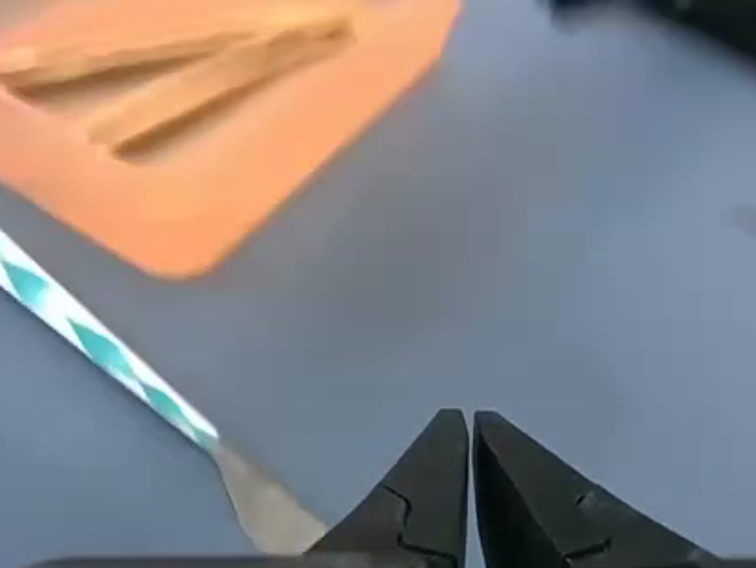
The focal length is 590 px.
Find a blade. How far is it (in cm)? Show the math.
Position in the image: (285, 528)
Edge pixels: (241, 523), (277, 483)
Apparent size = sqrt((277 - 241)**2 + (523 - 483)**2) = 54 px
Real size ~ 1.7 cm
Distance = focal length * real size / apparent size = 590 * 1.7 / 54 = 18.6 cm
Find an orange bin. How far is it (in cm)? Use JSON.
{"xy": [167, 200], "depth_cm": 19.8}
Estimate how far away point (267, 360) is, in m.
0.223
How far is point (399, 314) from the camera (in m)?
0.249
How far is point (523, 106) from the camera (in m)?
0.359
